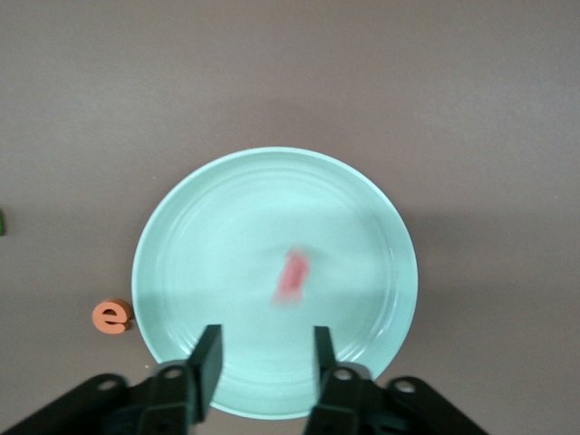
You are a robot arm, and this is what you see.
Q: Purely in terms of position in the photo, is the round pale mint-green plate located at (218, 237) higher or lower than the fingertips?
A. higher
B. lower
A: A
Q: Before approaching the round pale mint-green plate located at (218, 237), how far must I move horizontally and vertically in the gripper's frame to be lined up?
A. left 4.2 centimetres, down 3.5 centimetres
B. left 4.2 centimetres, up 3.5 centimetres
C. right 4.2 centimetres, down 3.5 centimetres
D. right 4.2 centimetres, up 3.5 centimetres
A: B
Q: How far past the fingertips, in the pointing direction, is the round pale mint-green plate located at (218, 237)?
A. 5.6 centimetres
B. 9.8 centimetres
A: B
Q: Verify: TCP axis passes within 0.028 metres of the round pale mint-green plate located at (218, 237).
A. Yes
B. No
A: B
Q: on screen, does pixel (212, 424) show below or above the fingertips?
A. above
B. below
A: B
